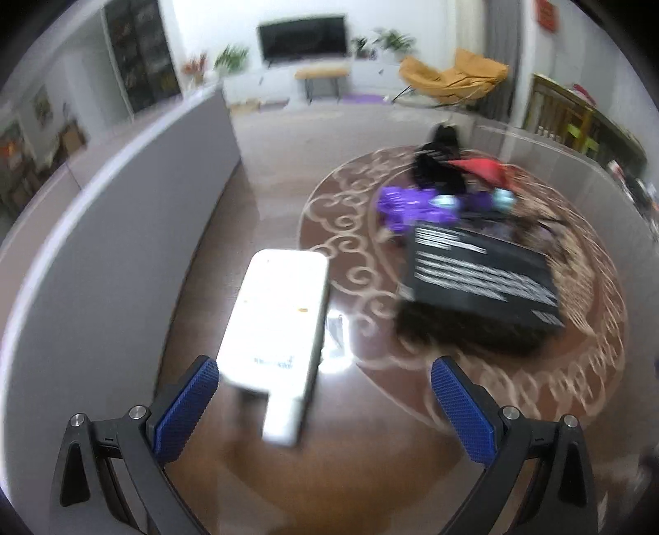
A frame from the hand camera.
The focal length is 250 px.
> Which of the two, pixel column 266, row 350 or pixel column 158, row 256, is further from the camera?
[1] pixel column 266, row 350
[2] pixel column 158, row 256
[2] pixel column 158, row 256
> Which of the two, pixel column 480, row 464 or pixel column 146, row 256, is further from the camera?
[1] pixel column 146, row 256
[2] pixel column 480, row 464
[1] pixel column 146, row 256
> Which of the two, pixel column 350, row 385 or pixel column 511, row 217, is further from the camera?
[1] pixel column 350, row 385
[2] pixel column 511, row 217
[2] pixel column 511, row 217
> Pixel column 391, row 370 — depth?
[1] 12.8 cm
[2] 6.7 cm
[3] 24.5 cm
[1] 12.8 cm
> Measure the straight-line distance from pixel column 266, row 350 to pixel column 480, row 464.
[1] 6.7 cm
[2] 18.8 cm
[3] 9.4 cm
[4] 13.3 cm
[4] 13.3 cm
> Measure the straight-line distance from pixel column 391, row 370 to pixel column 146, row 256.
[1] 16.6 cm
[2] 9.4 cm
[1] 16.6 cm
